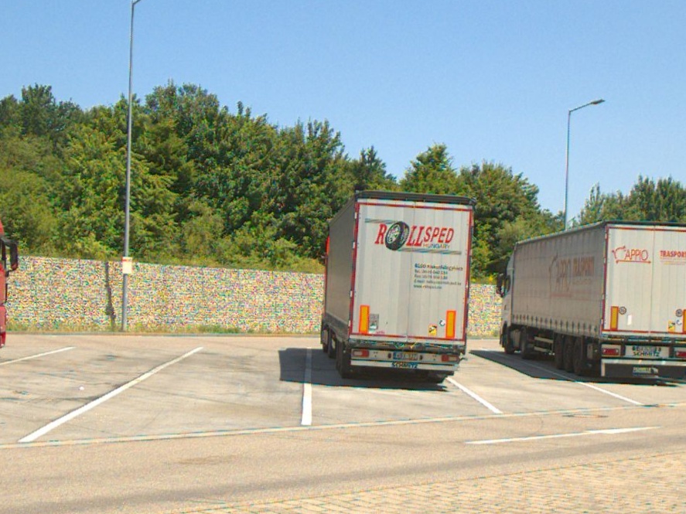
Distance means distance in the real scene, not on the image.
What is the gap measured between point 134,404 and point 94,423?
3.20 metres

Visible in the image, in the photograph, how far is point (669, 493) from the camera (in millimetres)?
10532

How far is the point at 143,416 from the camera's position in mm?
18903

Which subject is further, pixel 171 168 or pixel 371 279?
pixel 171 168

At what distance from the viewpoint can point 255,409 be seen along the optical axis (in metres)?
20.9

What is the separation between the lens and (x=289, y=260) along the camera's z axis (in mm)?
57613

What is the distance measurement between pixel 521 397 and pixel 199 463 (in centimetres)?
1358

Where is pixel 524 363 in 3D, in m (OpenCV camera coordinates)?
(5.66, 3.16, 38.73)

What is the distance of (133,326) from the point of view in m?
48.5

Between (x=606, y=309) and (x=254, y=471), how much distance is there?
77.1 ft

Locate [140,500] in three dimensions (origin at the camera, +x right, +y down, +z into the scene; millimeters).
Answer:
(-1673, 1916, 10209)

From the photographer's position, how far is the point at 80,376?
85.1 feet

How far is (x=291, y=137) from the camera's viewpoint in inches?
2502

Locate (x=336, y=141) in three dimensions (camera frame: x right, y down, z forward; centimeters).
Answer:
(-31, -551, 6276)

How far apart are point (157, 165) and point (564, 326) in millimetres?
24240

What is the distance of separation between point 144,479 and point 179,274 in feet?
130

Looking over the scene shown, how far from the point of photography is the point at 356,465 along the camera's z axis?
13.1 metres

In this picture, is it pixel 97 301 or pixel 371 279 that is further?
pixel 97 301

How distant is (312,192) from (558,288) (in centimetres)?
2406

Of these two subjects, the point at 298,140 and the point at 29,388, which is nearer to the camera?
the point at 29,388

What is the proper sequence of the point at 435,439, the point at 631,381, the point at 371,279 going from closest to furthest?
1. the point at 435,439
2. the point at 371,279
3. the point at 631,381

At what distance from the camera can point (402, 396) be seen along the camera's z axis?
80.8 ft

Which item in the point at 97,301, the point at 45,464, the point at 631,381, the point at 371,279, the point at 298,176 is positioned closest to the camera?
the point at 45,464
